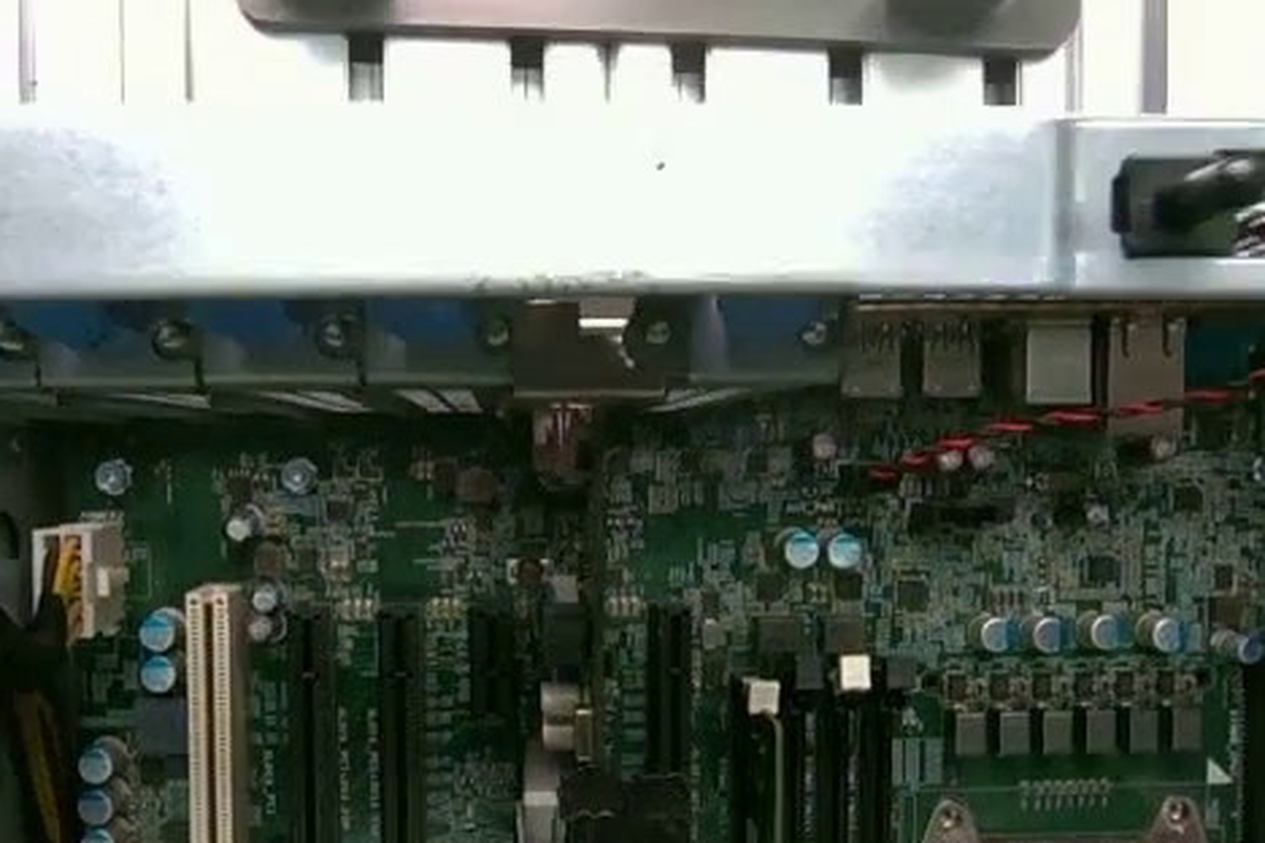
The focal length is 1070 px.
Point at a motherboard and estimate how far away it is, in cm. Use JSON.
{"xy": [920, 647], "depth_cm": 24.8}
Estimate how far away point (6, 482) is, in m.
0.225
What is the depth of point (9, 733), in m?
0.222
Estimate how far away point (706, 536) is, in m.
0.246
